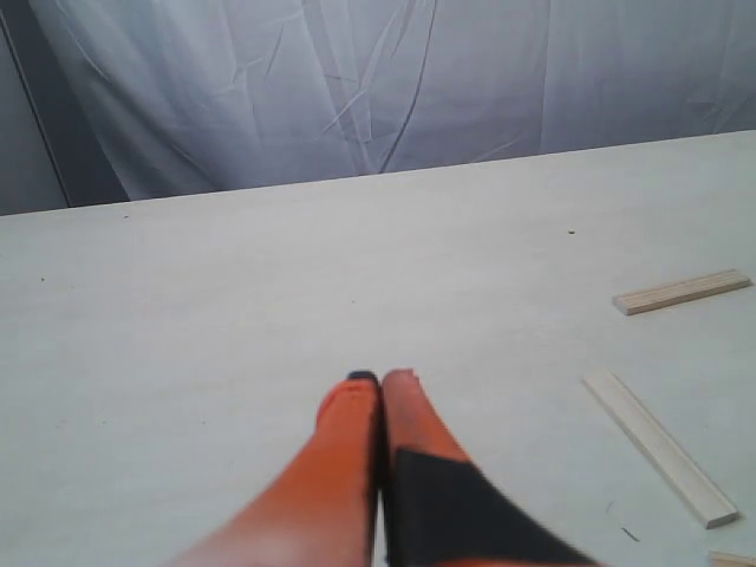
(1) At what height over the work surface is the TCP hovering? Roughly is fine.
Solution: The fingertips are 0.18 m off the work surface.
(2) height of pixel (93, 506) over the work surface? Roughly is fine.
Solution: Relative to the work surface, the height of pixel (93, 506) is 0.00 m.
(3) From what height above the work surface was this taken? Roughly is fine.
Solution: The lens's height over the work surface is 0.27 m.
